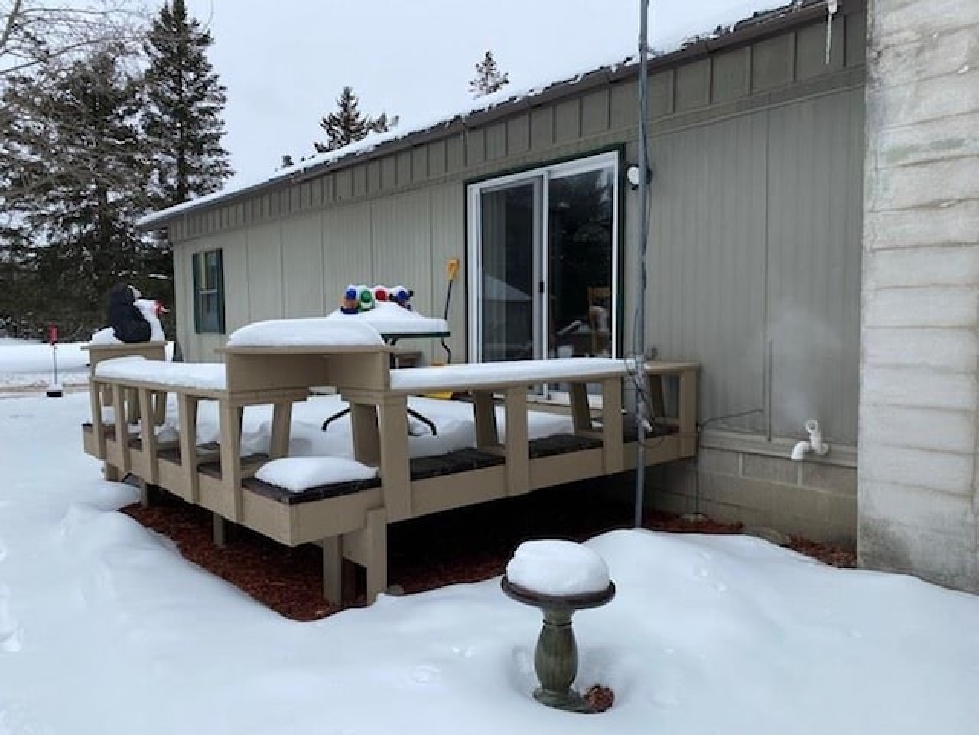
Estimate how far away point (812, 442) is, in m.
3.663
